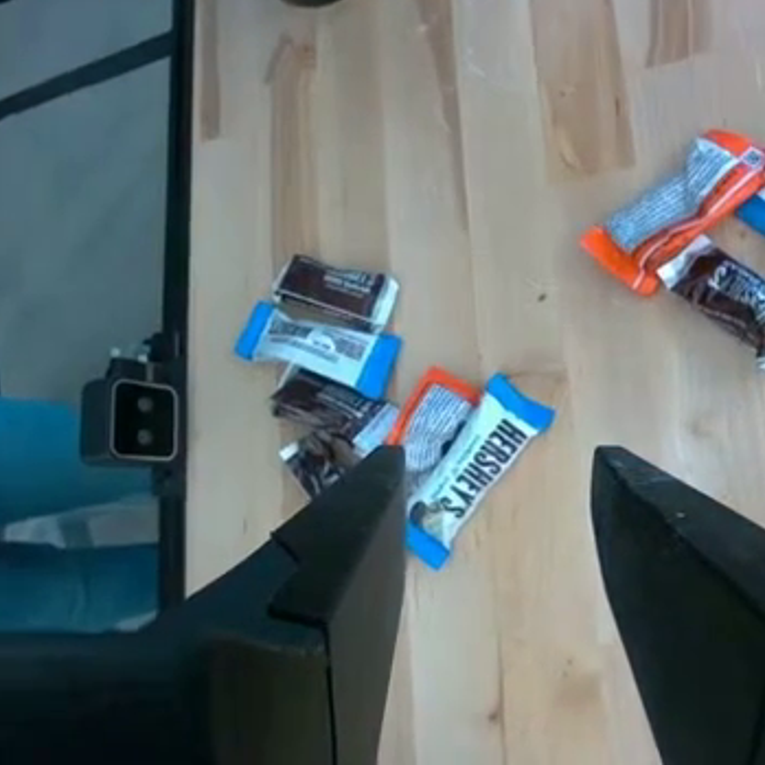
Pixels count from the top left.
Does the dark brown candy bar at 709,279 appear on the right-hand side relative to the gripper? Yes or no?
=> Yes
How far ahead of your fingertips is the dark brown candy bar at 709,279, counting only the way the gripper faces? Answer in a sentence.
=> The fingertips would draw even with the dark brown candy bar at 709,279 after a forward move of 19.7 cm.
